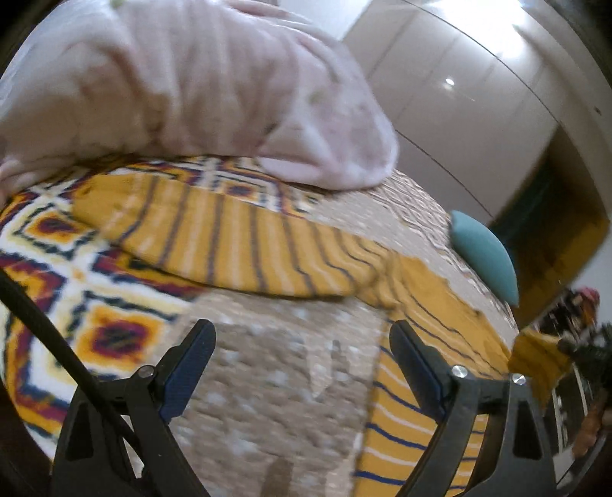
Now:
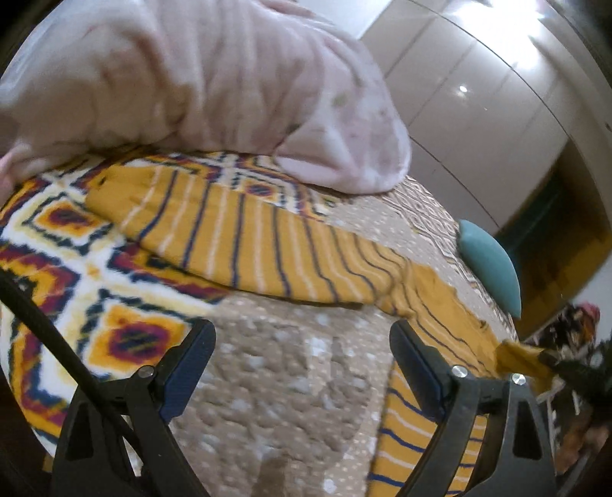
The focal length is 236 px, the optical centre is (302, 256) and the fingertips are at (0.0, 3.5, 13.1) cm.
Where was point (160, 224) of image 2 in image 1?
[141, 228]
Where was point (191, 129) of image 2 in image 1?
[170, 136]
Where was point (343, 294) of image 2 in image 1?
[321, 287]
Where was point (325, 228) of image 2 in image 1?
[306, 224]
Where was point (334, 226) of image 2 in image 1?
[316, 222]
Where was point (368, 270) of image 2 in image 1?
[350, 263]
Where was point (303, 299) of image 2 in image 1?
[279, 293]
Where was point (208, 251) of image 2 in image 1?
[186, 252]
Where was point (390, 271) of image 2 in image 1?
[373, 263]
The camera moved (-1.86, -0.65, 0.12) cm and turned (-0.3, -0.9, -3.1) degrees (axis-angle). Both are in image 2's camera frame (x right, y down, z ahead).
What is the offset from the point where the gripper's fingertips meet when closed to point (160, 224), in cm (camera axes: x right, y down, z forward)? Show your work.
In image 1: (141, 228)
Lens distortion: too large to triangulate
Depth ≈ 17.6 cm
Right of the camera ≈ -12.3 cm
Down from the camera ≈ -2.8 cm
From the fingertips = (right, down, depth) - fingertips = (-12.3, -2.8, 17.6) - (0.0, 3.5, 13.1) = (-12.3, -6.3, 4.5) cm
Would closing now pinch that exact spot? no
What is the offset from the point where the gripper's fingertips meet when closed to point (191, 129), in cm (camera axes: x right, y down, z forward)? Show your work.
In image 1: (170, 136)
Lens distortion: too large to triangulate
Depth ≈ 24.6 cm
Right of the camera ≈ -14.3 cm
Down from the camera ≈ -16.3 cm
From the fingertips = (right, down, depth) - fingertips = (-14.3, -16.3, 24.6) - (0.0, 3.5, 13.1) = (-14.3, -19.8, 11.5) cm
Would closing now pinch that exact spot? no
